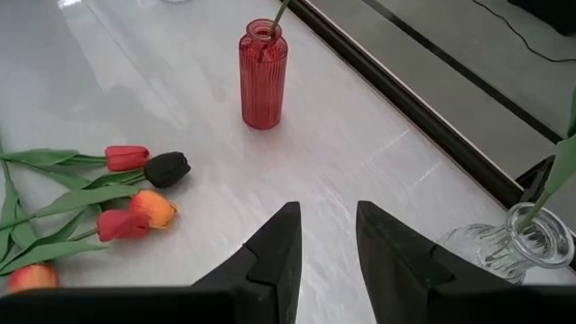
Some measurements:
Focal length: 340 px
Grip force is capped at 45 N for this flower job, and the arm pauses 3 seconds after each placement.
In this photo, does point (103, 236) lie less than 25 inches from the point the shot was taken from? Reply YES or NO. YES
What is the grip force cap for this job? 45 N
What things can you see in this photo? There are several tulips, a red ribbed vase, a clear glass vase, and dark gripper fingers over a pale, shiny surface.
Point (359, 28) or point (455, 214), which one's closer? point (455, 214)
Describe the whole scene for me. A gripper looks down on a pale, glossy surface with tulips lying on the left. A red vase stands near the top and a clear one is on the right, each with a green stem in it. Beyond the dark edge of the surface there is a greyish area with a thin dark cable.
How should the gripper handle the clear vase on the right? Hold it gently but steadily and keep it upright, since it looks like glass and has a stem in it.
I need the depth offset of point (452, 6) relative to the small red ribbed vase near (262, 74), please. 72.0 inches
